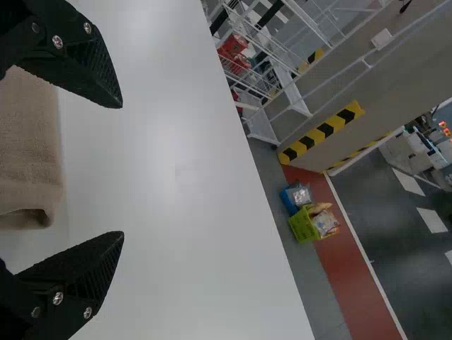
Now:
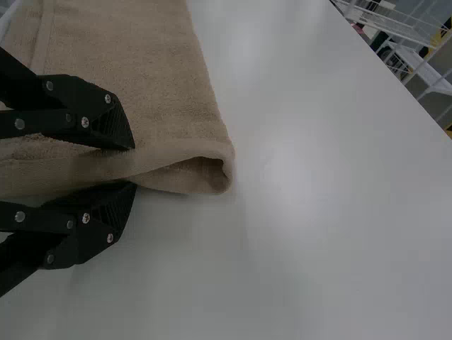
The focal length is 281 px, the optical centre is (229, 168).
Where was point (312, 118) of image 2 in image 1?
[147, 142]
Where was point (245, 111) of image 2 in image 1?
[87, 133]
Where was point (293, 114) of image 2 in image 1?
[132, 138]
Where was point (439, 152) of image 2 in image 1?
[242, 177]
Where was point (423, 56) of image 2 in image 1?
[293, 77]
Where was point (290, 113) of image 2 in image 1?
[130, 137]
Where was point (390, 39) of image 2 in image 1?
[270, 56]
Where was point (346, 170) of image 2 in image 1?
[162, 188]
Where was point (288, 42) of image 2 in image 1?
[151, 65]
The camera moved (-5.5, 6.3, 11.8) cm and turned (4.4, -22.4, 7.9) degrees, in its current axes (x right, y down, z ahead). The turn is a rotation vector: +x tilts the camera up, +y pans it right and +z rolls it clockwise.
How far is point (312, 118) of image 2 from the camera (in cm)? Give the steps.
In image 1: (147, 142)
Lens distortion: small
Corrected for the turn = (147, 142) rotated by (-4.4, 22.4, -7.9) degrees = (258, 168)
Disparity in x = 258 - 312 = -54 px
Pixels from centre = 258 - 229 = 29 px
Depth = (focal length * move right - pixels from centre * move ahead) / disparity = (281 * (-5.5) - 29 * 11.8) / (-54) = (-1545.5 - 342.2) / (-54) = -1887.7 / (-54) = 35.0 cm
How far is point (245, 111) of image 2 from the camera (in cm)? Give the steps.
In image 1: (87, 133)
Lens distortion: small
Corrected for the turn = (87, 133) rotated by (-4.4, 22.4, -7.9) degrees = (206, 168)
Disparity in y = 168 - 111 = 57 px
Pixels from centre = 168 - 168 = 0 px
Depth = (focal length * move down - pixels from centre * move ahead) / disparity = (281 * 6.3 - 0 * 11.8) / 57 = (1770.3 - 0) / 57 = 1770.3 / 57 = 31.1 cm
